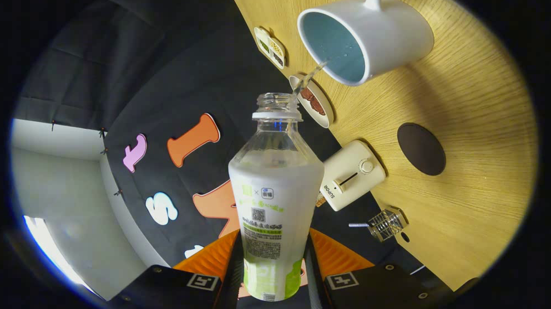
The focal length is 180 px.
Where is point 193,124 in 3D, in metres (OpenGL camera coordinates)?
(-0.388, 0.162, -0.791)

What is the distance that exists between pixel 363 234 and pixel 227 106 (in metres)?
0.849

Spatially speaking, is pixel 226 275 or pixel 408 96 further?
pixel 408 96

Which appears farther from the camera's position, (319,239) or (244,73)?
(244,73)

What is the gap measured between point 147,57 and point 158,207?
1231mm

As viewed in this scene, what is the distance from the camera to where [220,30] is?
2.663 feet

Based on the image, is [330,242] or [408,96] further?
[408,96]

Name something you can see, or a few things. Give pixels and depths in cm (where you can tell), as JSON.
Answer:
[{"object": "wooden table", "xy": [475, 133]}, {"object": "white cup", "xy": [367, 39]}, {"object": "cream toaster", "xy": [353, 174], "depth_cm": 36.5}, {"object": "bottle", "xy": [275, 194], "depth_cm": 9.1}, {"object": "dark round coaster", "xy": [420, 148], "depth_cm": 20.7}]

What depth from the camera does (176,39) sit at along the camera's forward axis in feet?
2.946

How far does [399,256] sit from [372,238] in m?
0.242

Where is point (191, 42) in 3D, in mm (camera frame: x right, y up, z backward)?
(-531, 825, -851)

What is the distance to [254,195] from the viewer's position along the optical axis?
0.094 m

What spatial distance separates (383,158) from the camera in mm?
358

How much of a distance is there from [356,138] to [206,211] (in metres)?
0.689

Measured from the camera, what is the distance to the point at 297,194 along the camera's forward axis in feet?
0.308

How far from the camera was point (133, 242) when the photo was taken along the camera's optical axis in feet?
3.529

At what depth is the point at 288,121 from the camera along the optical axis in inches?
4.13

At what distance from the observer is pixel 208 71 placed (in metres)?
0.794
